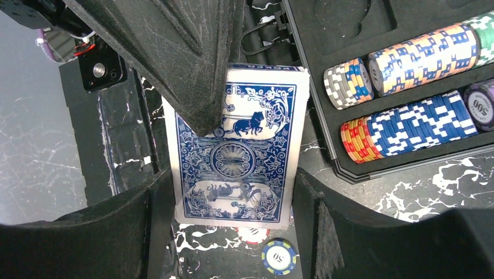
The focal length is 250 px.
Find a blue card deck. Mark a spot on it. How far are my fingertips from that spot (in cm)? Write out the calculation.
Where the fingertips would meet: at (234, 172), depth: about 14.9 cm
Blue card deck: at (233, 165), depth: about 12.6 cm
Forward = object depth - fingertip depth = 12.6 - 14.9 = -2.3 cm
Right of the fingertips: about 0.1 cm
Down from the fingertips: about -0.6 cm
Distance = sqrt(forward^2 + right^2 + down^2) = sqrt((-2.3)^2 + 0.1^2 + (-0.6)^2) = 2.4 cm
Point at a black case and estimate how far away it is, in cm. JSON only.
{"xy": [342, 29], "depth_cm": 24.6}
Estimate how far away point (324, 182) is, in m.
0.28
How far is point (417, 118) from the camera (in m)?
0.20
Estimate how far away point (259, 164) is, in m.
0.13
